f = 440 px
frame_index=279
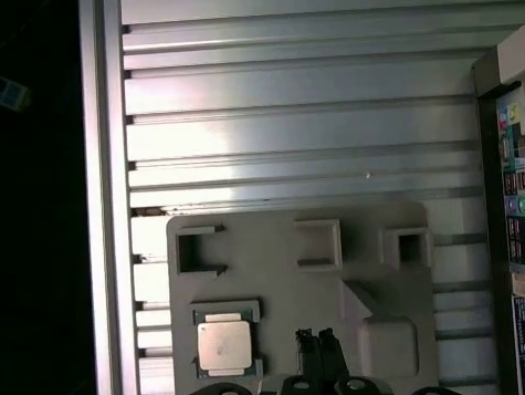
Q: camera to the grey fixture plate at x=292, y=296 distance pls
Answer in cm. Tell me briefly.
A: Looks like 36.2 cm.
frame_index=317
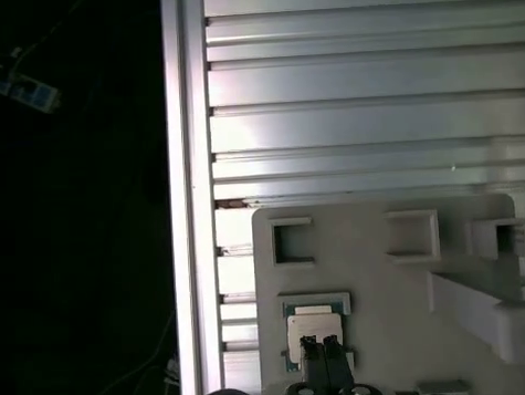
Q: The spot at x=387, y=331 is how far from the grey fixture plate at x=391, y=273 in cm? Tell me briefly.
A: Looks like 4.7 cm.
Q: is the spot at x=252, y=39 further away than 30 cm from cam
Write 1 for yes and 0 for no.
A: 1
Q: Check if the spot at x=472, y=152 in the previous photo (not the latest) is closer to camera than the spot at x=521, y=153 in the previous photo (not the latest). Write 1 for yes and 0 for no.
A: 0
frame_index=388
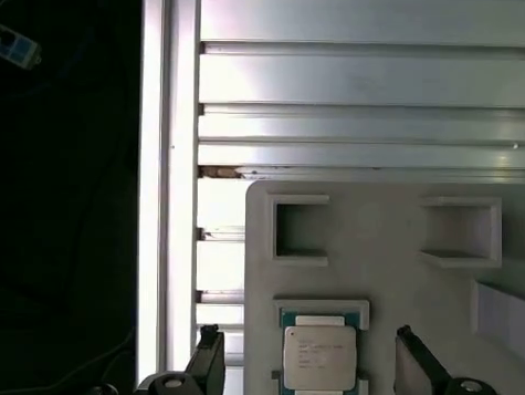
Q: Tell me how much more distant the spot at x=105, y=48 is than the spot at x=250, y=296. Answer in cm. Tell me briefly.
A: 83.3 cm farther.
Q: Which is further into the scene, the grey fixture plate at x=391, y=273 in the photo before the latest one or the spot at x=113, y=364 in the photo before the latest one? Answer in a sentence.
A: My answer is the spot at x=113, y=364 in the photo before the latest one.
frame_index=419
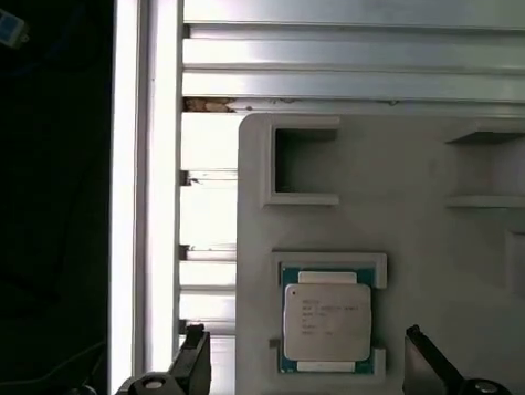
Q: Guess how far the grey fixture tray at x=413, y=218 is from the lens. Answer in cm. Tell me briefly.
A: 22.6 cm from the camera.
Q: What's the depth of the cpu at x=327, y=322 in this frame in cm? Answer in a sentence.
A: I'd estimate 21.2 cm.
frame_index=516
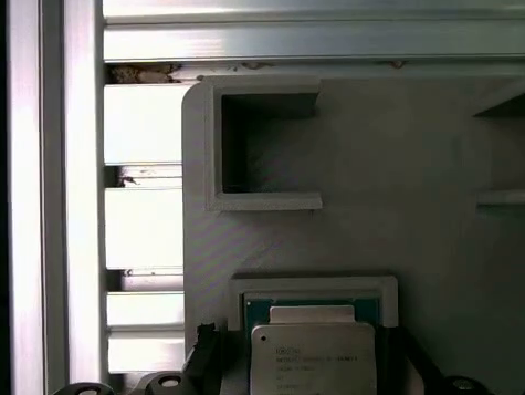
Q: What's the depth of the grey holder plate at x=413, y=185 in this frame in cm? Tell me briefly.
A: Close to 15.9 cm.
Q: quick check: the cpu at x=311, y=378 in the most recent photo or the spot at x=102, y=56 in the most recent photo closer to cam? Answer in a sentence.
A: It's the cpu at x=311, y=378 in the most recent photo.
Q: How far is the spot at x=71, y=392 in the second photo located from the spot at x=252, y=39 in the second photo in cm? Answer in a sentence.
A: I'd say 118.6 cm.
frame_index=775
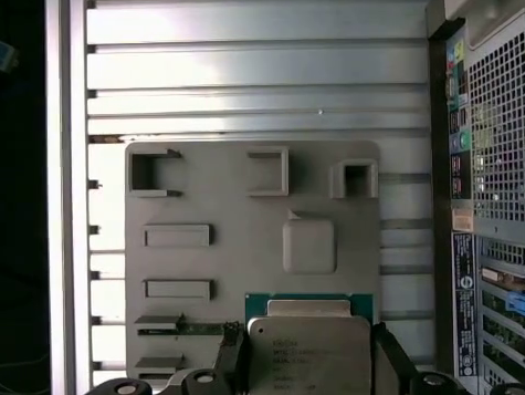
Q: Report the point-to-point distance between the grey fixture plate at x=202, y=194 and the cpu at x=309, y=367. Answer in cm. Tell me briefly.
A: Around 24.5 cm, point to point.
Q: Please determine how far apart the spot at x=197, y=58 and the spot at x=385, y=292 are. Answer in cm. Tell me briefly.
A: 26.1 cm
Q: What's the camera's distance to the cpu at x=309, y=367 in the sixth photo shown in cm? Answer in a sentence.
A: I'd estimate 14.9 cm.
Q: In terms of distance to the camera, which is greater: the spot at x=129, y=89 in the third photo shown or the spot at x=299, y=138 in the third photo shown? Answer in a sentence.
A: The spot at x=129, y=89 in the third photo shown is further.
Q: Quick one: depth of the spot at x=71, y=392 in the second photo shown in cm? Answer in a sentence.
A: It's roughly 121.2 cm from the lens.
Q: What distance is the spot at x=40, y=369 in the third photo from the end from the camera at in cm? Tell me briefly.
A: Depth: 107.6 cm.
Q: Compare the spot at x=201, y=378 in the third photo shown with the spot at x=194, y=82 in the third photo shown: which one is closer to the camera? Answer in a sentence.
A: That's the spot at x=201, y=378 in the third photo shown.
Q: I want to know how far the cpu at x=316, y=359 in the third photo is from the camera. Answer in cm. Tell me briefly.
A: Roughly 25.6 cm.
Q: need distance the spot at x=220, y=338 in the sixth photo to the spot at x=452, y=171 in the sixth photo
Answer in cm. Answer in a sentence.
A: The distance is about 24.0 cm.
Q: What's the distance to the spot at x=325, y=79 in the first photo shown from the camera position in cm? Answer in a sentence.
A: The spot at x=325, y=79 in the first photo shown sits about 37.1 cm away.
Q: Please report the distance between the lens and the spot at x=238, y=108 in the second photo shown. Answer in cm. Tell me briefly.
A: Roughly 37.6 cm from the viewpoint.
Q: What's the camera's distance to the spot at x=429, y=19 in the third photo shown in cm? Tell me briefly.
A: About 27.6 cm from the camera.
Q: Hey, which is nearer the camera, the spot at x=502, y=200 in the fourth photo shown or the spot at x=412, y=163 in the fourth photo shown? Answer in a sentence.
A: The spot at x=502, y=200 in the fourth photo shown is nearer.
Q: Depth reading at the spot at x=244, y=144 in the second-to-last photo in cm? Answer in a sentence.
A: Its depth is about 16.2 cm.
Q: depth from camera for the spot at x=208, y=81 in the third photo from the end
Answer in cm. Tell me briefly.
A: About 23.8 cm from the camera.
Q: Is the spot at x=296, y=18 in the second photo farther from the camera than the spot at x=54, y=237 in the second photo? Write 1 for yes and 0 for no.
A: 0
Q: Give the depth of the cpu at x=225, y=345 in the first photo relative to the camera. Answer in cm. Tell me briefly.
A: Somewhere near 35.0 cm.
